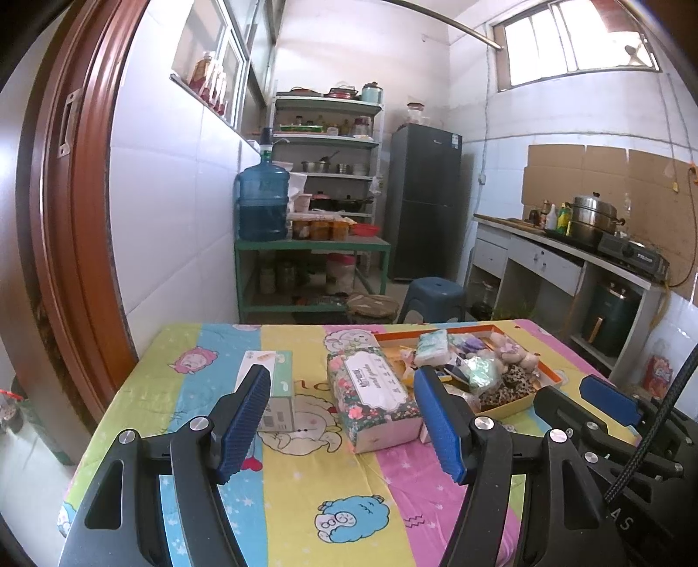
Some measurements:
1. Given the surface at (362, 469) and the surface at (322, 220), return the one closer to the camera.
surface at (362, 469)
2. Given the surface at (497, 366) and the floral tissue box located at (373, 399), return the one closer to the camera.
floral tissue box located at (373, 399)
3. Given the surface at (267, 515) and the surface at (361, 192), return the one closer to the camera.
surface at (267, 515)
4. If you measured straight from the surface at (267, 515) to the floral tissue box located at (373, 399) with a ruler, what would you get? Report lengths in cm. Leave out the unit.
17.7
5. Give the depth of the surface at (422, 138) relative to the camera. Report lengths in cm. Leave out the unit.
198.8
